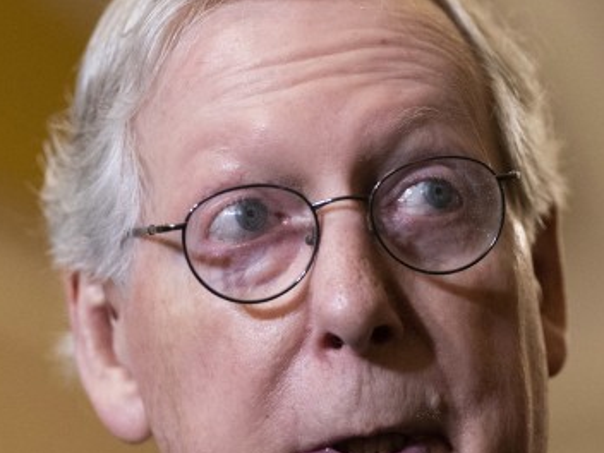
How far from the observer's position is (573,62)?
24.7ft

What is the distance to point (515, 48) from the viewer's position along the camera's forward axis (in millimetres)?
2441

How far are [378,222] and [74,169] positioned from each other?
1.88ft

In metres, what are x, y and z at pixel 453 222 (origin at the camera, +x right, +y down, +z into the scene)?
(0.17, 0.00, 2.15)

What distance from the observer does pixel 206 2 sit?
7.55 ft

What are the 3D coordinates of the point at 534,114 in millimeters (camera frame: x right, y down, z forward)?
(294, -142, 2419)

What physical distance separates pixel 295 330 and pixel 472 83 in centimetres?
40

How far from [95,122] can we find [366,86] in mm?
452

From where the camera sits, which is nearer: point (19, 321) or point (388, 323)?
point (388, 323)

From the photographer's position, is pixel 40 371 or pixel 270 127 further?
pixel 40 371

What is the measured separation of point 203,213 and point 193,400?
21cm

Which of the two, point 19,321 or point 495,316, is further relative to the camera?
point 19,321

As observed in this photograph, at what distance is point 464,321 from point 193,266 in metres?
0.32

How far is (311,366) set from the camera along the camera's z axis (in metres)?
2.07

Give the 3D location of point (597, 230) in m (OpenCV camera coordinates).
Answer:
(1.25, 0.02, 8.06)

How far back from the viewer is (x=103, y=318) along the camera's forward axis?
2.47 m

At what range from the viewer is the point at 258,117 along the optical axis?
215cm

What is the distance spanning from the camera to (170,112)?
89.4 inches

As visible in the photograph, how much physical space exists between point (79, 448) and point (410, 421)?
6145 mm

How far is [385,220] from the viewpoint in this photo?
211cm

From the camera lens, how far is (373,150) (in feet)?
7.00
